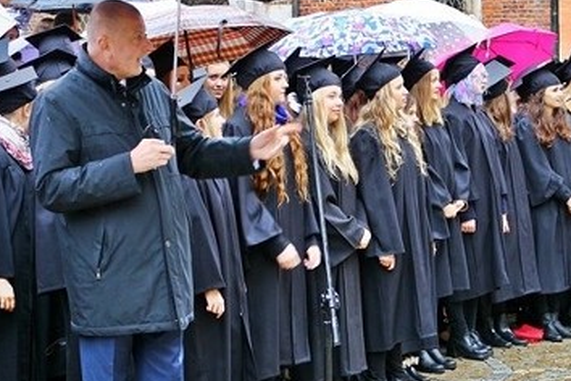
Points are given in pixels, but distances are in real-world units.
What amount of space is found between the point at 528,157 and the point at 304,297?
412 centimetres

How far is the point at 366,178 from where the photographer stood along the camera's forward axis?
9623mm

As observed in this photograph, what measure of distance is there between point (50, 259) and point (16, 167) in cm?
56

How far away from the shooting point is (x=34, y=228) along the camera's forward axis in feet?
25.2

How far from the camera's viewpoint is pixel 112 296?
19.8ft

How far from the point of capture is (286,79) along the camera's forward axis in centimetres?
849

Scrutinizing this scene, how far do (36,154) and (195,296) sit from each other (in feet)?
6.25

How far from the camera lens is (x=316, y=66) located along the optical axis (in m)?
9.01

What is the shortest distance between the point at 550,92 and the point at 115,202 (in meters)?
7.22

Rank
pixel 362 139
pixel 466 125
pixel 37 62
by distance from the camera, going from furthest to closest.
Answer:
pixel 466 125, pixel 362 139, pixel 37 62

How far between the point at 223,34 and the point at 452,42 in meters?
4.55

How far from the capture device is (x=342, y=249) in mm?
9115

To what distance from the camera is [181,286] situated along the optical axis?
6136 millimetres

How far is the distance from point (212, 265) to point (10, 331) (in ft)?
3.83

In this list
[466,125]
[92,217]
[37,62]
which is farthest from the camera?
[466,125]

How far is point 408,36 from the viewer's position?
35.4ft

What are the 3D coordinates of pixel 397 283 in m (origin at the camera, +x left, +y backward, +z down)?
(-0.77, -9.66, 0.64)

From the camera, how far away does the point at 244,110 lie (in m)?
8.53

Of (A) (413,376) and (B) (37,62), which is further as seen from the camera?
(A) (413,376)

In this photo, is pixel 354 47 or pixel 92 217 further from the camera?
pixel 354 47

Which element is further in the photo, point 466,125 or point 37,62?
point 466,125

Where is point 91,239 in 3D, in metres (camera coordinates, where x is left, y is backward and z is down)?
(0.83, -6.05, 0.21)

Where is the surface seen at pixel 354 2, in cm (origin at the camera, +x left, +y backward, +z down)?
(-132, -2706, -361)
